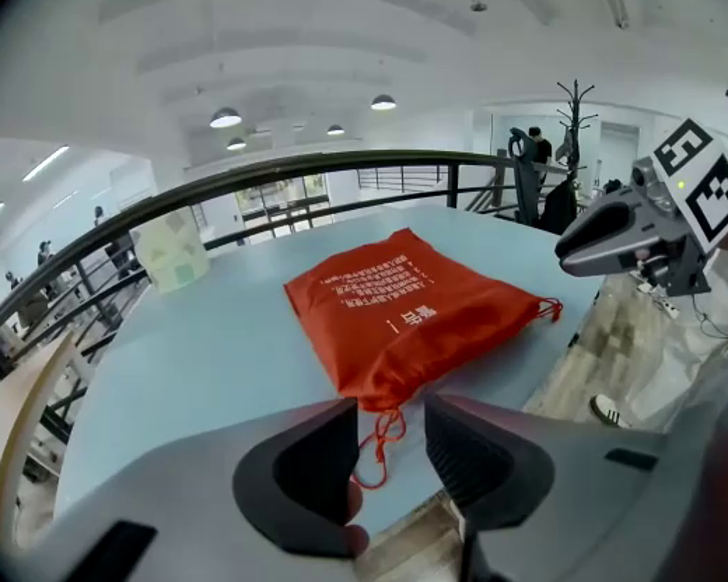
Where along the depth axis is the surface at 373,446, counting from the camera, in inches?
approx. 5.7 inches
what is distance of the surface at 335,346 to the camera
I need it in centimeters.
approx. 21.1 centimeters
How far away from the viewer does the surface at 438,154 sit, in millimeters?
approx. 973 millimeters
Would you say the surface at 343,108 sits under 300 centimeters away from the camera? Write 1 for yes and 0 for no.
0
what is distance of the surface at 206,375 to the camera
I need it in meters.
approx. 0.225 meters
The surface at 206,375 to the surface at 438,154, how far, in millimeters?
approx. 1266 millimeters
